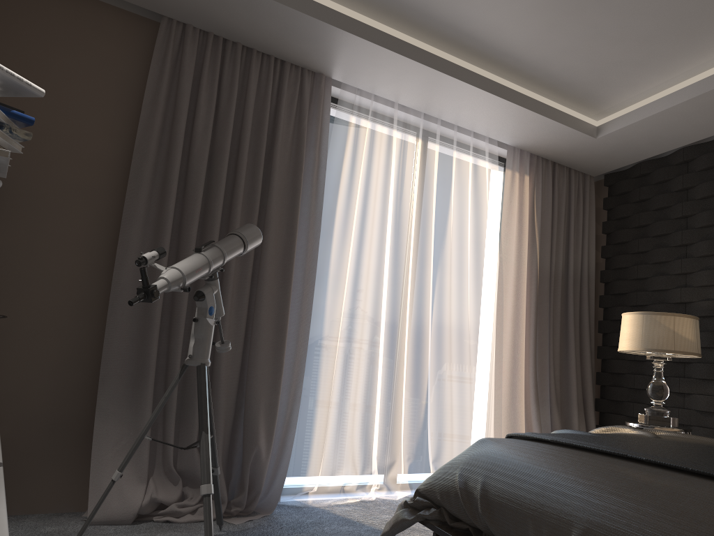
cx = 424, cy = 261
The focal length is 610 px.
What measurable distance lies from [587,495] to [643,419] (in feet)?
6.82

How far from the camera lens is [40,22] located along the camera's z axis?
297 centimetres

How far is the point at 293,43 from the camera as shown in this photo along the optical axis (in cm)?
339

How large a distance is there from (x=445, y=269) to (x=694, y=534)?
291 centimetres

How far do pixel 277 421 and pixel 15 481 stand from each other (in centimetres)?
119

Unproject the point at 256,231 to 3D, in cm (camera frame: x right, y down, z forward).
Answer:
(-79, -14, 288)

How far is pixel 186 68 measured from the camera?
10.6ft

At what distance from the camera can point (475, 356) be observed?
4313mm

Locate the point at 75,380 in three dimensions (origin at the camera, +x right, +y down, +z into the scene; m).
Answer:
(-1.66, 0.57, 2.92)

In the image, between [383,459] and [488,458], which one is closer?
[488,458]

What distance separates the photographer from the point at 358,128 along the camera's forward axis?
3859mm

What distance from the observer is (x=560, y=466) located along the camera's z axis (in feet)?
6.12

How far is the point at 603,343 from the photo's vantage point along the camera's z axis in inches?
189

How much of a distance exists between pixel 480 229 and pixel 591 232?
45.9 inches

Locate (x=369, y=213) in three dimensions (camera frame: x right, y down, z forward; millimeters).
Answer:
(-342, -301, 3848)

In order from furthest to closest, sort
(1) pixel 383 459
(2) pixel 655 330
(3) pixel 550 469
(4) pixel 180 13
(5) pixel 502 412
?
1. (5) pixel 502 412
2. (1) pixel 383 459
3. (2) pixel 655 330
4. (4) pixel 180 13
5. (3) pixel 550 469

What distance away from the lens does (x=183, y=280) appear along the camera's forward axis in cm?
239

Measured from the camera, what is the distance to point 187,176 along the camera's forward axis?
3.20m

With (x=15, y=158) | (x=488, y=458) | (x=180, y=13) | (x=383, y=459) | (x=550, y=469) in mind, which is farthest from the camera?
(x=383, y=459)

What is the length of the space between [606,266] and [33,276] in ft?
12.6

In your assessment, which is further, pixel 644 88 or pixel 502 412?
pixel 502 412

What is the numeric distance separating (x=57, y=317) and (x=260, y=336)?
94 centimetres

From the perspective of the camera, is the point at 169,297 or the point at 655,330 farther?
the point at 655,330
